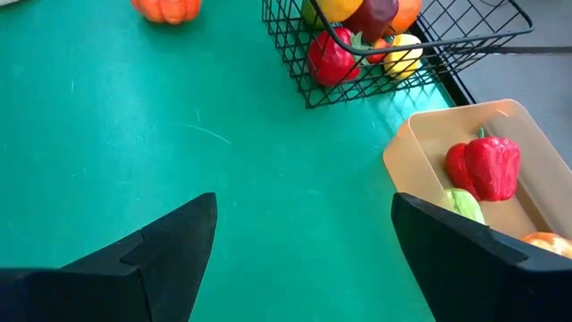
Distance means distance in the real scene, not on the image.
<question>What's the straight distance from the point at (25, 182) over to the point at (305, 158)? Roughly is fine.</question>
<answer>26 cm</answer>
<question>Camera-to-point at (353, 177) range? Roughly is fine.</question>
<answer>33 cm</answer>
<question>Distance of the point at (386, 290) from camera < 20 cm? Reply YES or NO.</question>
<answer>NO</answer>
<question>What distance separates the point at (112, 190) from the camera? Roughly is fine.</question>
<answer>26 cm</answer>
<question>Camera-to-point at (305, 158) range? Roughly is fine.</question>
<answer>32 cm</answer>
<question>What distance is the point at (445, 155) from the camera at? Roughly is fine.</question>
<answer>37 cm</answer>
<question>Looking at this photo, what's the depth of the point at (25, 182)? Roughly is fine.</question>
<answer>24 cm</answer>
